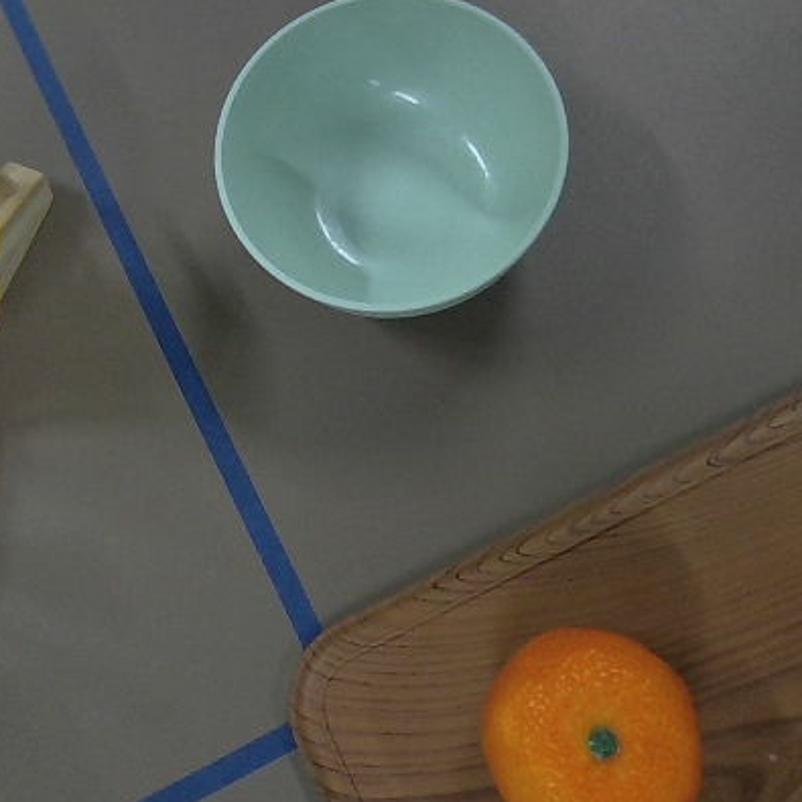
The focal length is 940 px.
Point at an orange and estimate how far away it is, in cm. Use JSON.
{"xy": [589, 717], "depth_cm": 29.5}
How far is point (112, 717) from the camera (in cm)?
37.1
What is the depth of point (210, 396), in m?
0.402
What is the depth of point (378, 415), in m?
0.392
